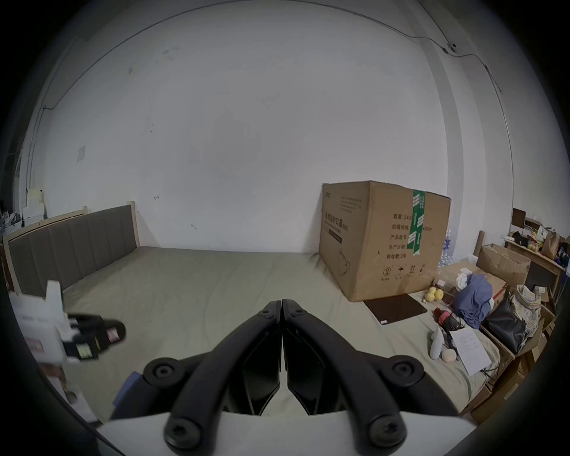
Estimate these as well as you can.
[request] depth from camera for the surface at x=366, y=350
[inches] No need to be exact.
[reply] Approximately 15 in.
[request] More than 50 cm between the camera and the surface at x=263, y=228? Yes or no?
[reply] Yes.
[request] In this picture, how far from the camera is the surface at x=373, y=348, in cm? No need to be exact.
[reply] The surface at x=373, y=348 sits about 39 cm away.
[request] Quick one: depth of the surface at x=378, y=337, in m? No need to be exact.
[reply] Close to 0.43 m.
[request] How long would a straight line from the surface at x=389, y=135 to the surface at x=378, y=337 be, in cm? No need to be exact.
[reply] Looks like 139 cm.
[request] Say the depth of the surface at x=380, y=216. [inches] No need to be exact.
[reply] Maybe 22 in.
